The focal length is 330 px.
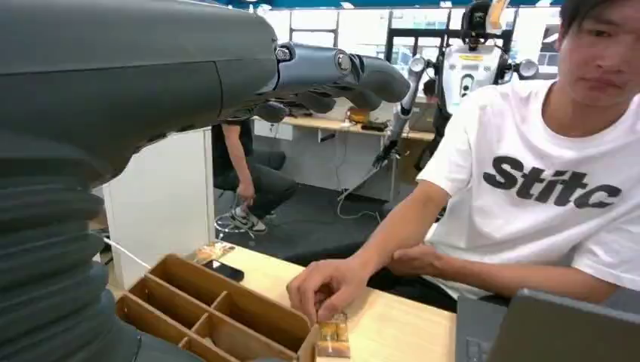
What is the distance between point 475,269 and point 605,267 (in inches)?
8.21

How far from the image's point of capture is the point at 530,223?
0.631m

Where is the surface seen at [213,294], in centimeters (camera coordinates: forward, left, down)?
(35.3, 11.3, 12.1)

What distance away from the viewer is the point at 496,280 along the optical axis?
0.612 meters

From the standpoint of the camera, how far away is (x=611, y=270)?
56.1cm

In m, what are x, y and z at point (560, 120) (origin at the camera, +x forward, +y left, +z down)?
(0.573, -0.426, -0.111)

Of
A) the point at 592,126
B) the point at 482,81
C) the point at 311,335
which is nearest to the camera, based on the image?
the point at 311,335

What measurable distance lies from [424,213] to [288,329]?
0.426 metres

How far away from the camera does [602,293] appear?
0.572 meters

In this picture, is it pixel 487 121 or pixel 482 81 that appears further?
pixel 482 81

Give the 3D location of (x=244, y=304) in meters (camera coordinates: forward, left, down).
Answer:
(0.331, 0.076, 0.123)

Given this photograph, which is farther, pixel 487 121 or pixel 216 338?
pixel 487 121

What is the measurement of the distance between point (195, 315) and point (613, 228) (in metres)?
0.682

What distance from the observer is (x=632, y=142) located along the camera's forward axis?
1.729ft

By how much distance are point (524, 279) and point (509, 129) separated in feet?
0.929

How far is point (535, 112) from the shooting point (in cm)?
59.6

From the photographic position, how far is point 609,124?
0.544 m

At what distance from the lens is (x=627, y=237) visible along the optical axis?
0.552 metres

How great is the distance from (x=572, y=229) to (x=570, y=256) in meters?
0.060

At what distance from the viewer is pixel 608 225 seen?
1.872ft

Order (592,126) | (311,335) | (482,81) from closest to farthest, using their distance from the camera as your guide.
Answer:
(311,335) < (592,126) < (482,81)

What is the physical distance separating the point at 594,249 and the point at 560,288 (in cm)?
9.2

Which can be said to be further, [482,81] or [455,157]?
[482,81]
